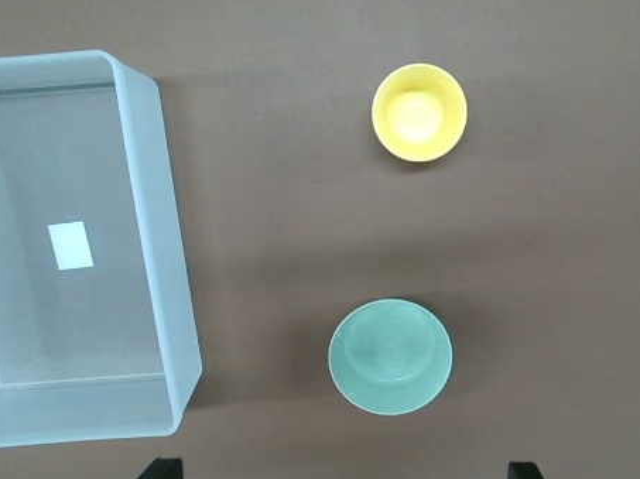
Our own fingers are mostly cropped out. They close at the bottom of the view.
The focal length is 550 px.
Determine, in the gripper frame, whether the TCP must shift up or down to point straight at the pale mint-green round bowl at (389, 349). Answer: down
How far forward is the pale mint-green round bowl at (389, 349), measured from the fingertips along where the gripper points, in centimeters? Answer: 40.9 centimeters
